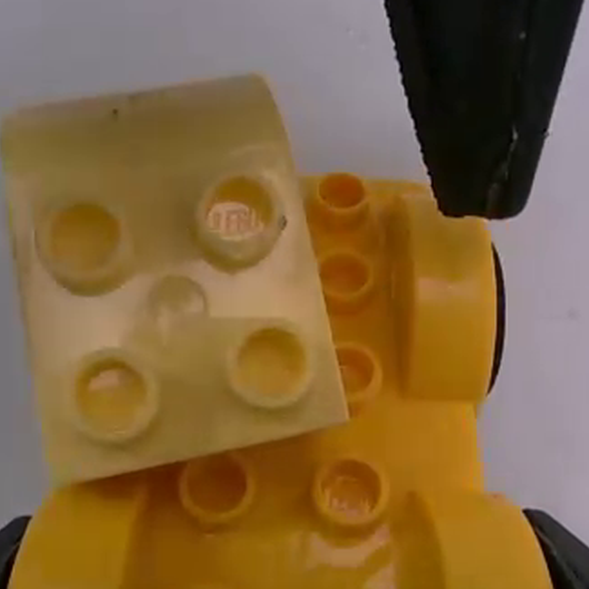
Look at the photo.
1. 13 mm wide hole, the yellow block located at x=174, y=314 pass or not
No
